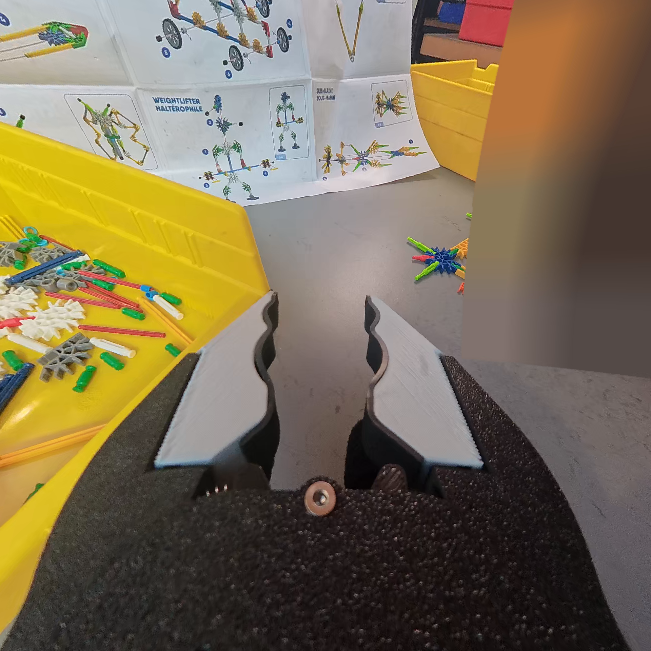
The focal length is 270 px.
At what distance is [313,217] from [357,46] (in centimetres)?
23.3

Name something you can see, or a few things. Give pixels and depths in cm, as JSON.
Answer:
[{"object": "scuffed grey desk", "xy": [352, 246], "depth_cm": 30.0}]

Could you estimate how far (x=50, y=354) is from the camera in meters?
0.185

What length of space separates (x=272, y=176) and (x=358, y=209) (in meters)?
0.126

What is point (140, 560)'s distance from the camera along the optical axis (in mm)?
44

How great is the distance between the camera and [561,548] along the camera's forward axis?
4.9cm

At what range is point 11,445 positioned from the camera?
6.14 inches

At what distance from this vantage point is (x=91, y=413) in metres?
0.170

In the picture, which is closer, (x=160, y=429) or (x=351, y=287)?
(x=160, y=429)

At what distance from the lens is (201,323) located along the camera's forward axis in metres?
0.219

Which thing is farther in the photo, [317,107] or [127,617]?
[317,107]

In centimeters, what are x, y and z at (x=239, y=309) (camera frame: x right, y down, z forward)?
(-5.4, -1.0, 17.0)

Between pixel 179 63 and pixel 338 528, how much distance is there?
381mm

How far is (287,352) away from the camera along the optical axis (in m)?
0.211

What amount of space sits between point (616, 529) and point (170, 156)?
486 mm

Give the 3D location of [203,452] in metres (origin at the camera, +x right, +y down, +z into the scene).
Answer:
(-0.029, 0.030, 0.064)

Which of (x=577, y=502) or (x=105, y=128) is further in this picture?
(x=105, y=128)

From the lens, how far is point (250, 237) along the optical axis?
0.506 ft
